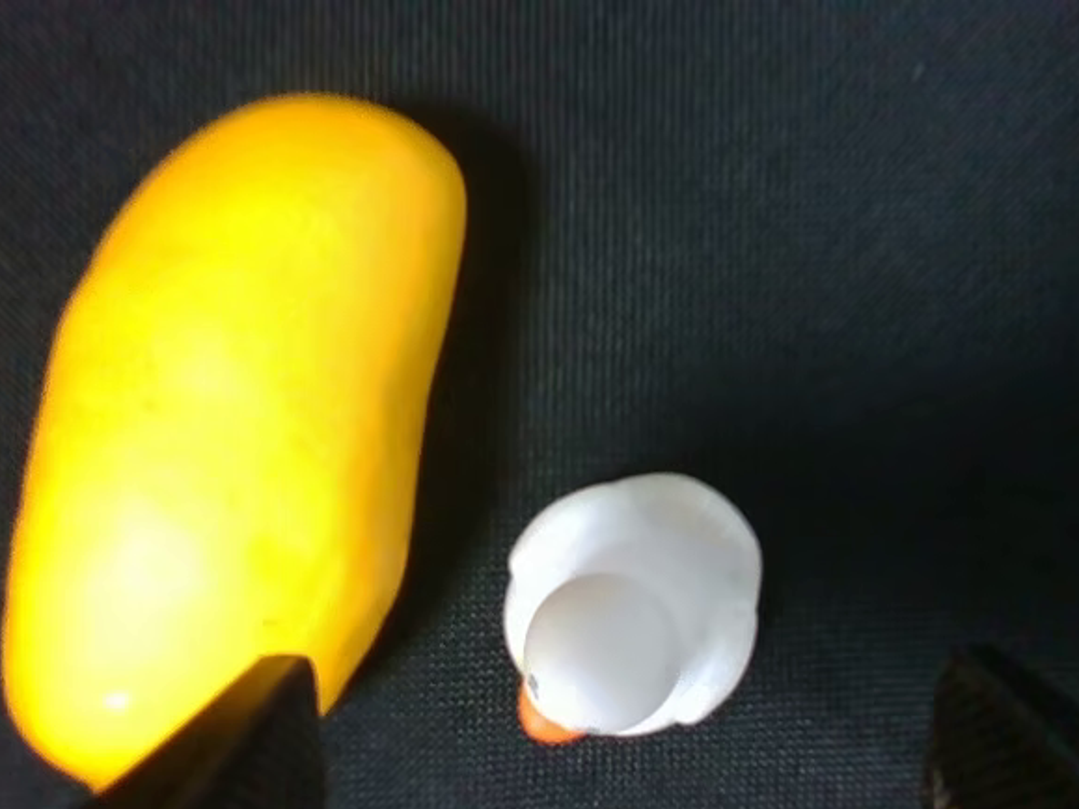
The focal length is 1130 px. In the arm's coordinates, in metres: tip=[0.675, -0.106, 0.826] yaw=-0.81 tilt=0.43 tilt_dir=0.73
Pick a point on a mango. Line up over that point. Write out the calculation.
Mango: pixel (224, 411)
Spot straight below the gripper: (600, 651)
Offset right in the image ~ -0.056 m
Offset up in the image ~ 0.038 m
Image right, in the arm's axes = (cos(yaw), sin(yaw)) = (cos(-0.81), sin(-0.81)) = (0.689, -0.724)
Image up, in the arm's axes = (-sin(yaw), cos(yaw)) = (0.724, 0.689)
Move = offset right * image right + offset up * image up = -0.056 * (0.689, -0.724) + 0.038 * (0.724, 0.689) = (-0.011, 0.067) m
Target = tip + move = (0.675, -0.106) + (-0.011, 0.067) = (0.664, -0.039) m
Distance to move = sqrt((-0.011)**2 + 0.067**2) = 0.068 m
Lined up to begin with (within 0.02 m)? 0.068 >= 0.02, so no
